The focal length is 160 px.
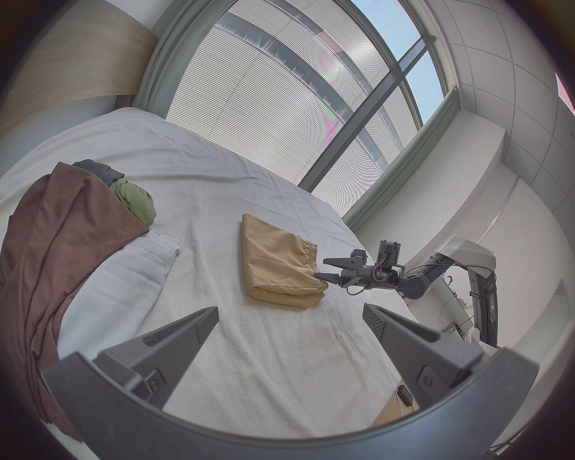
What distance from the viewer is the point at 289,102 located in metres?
0.995

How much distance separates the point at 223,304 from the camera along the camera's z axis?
0.831 ft

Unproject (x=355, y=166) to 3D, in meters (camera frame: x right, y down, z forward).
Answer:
(0.726, -0.685, 1.510)

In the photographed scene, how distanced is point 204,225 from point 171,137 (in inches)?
24.20

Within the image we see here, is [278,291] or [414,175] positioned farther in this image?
[414,175]

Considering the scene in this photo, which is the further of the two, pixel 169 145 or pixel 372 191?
pixel 372 191

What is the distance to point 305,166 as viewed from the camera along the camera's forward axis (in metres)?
1.444

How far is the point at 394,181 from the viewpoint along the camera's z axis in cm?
168.8

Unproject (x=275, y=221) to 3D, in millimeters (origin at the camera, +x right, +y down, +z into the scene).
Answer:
(-48, -36, 600)

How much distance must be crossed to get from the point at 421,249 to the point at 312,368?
2.015 meters

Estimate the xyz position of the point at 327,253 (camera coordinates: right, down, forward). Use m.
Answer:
(0.180, 0.102, 0.676)

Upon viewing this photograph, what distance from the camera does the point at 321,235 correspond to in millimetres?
801

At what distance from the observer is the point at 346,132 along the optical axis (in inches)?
49.38

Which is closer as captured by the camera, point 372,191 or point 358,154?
point 358,154

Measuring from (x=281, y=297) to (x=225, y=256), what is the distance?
156 mm

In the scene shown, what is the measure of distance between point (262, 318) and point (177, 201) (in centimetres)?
35.4

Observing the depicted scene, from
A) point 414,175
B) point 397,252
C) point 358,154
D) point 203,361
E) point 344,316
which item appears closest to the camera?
point 203,361

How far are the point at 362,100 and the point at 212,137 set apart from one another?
1.395 meters

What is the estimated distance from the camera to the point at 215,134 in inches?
38.44

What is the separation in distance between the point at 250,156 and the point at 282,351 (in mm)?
1298

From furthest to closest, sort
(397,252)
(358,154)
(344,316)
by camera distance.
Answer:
(358,154)
(344,316)
(397,252)

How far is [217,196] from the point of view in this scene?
0.479m

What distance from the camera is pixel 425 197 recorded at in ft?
5.073
